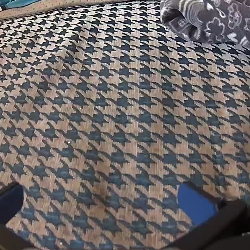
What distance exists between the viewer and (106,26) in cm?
34.0

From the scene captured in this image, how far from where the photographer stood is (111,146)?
0.763 ft

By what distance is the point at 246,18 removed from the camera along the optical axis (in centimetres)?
23.6

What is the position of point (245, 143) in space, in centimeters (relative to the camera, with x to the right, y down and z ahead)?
(12.5, 1.8, 22.3)

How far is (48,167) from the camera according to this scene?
0.219m

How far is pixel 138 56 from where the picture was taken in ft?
0.965

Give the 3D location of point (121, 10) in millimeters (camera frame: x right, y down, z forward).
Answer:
(-2, -191, 366)

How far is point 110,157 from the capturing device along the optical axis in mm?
226

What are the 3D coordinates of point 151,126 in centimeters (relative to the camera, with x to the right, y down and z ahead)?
(2.7, 0.1, 24.0)

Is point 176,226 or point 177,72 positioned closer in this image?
point 176,226

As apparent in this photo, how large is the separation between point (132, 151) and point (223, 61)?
0.175 meters

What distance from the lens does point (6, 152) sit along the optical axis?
0.230 metres

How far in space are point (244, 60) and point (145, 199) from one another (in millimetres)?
225

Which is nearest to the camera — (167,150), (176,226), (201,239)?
(201,239)

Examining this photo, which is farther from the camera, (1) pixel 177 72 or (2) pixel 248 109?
(1) pixel 177 72

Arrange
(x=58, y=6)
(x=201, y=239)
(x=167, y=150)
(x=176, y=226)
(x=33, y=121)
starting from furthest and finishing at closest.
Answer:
(x=58, y=6), (x=33, y=121), (x=167, y=150), (x=176, y=226), (x=201, y=239)

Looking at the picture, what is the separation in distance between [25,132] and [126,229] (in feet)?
0.491

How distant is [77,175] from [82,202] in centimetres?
2.7

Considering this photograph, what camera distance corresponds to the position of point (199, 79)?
274 millimetres

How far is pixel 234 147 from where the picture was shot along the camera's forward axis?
0.728 feet

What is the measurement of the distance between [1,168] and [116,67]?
7.06 inches

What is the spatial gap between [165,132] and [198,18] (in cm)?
15.1
